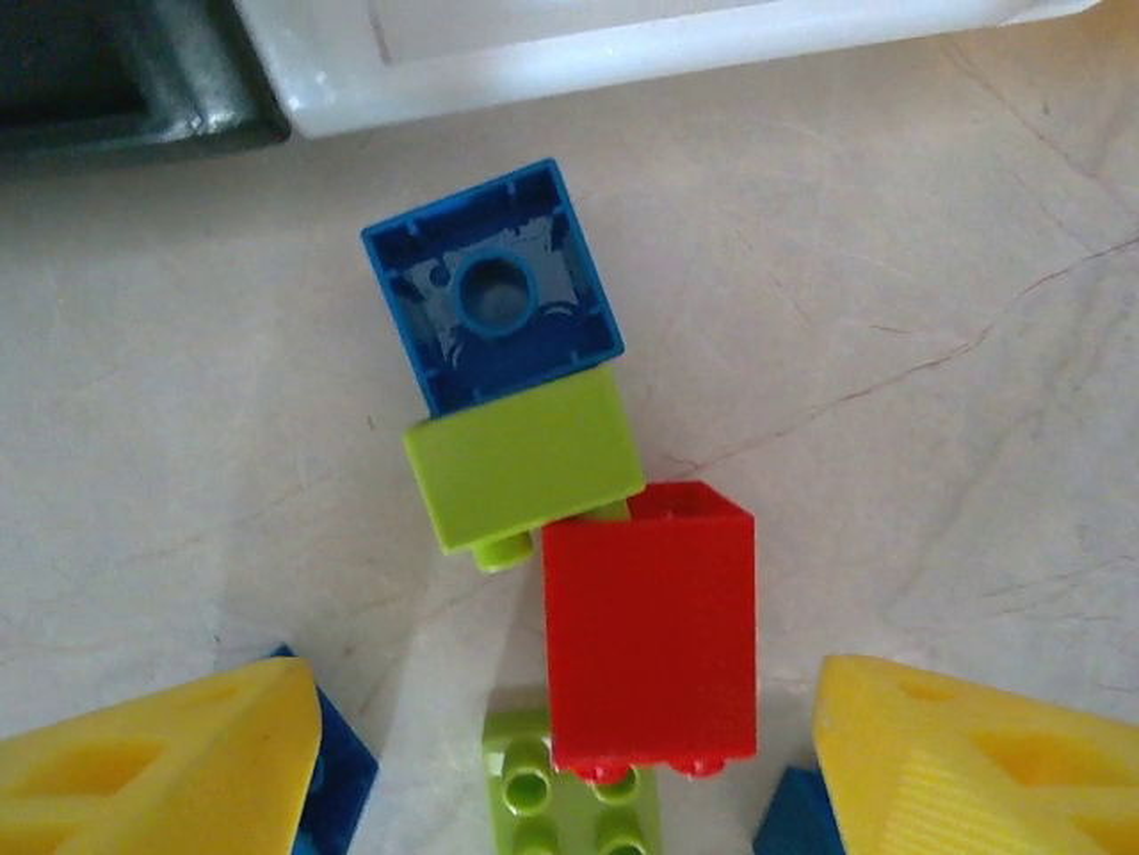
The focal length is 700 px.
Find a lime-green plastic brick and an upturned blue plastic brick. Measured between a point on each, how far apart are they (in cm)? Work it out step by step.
Lime-green plastic brick: pixel (520, 462), depth ≈ 10.1 cm
Upturned blue plastic brick: pixel (492, 284), depth ≈ 10.9 cm
Difference in the image plane ≈ 2.8 cm
Depth difference = 10.9 - 10.1 = 0.8 cm
Distance = √(difference in the image plane² + depth difference²) = √(2.8² + 0.8²) = 2.9 cm
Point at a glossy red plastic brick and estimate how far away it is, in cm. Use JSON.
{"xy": [650, 622], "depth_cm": 10.4}
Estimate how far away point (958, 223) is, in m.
0.131
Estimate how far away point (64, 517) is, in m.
0.130
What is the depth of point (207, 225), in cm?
12.6
